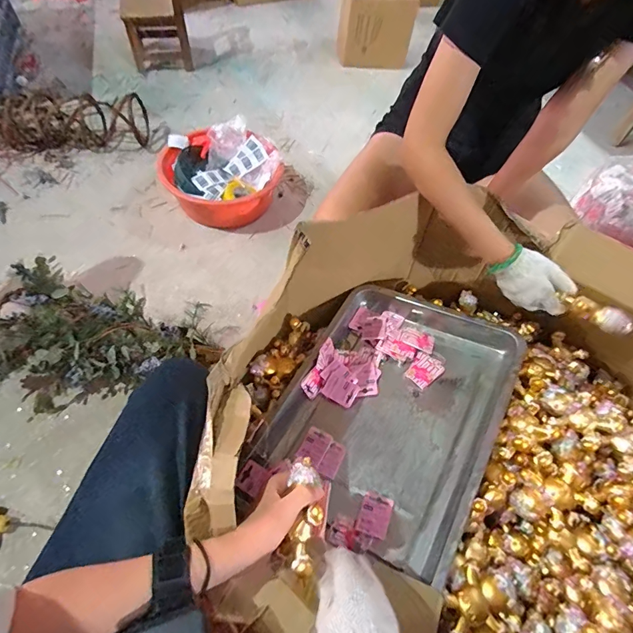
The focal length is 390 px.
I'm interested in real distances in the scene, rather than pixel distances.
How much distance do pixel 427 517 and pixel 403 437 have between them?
0.411ft

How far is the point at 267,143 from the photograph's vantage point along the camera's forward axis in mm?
1500

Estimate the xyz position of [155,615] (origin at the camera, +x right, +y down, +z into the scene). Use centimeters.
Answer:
(-15.2, 28.2, 36.3)

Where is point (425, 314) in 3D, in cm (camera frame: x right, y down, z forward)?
(21.8, -0.3, 78.5)

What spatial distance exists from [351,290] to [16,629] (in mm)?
659

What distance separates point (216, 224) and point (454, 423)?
3.523 ft

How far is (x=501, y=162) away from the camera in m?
0.786

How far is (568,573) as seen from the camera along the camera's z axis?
0.535 m

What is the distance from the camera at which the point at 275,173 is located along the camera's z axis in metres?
1.410

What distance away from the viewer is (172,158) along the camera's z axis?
141.0 centimetres

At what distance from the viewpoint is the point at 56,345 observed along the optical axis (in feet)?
3.311

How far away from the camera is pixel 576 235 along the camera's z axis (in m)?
0.679

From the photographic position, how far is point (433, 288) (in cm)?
89.1

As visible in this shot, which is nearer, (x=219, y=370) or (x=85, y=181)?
(x=219, y=370)

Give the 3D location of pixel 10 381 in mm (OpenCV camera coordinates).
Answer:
(-829, 177, 1062)

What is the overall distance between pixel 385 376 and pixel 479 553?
0.986 ft

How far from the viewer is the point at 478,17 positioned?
1.797 feet

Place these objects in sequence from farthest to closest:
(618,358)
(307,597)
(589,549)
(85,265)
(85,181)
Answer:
(85,181)
(85,265)
(618,358)
(589,549)
(307,597)

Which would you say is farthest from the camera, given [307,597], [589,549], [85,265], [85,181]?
[85,181]

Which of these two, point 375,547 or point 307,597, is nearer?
point 307,597

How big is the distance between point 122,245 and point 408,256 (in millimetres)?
1054

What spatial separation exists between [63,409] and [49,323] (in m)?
0.240
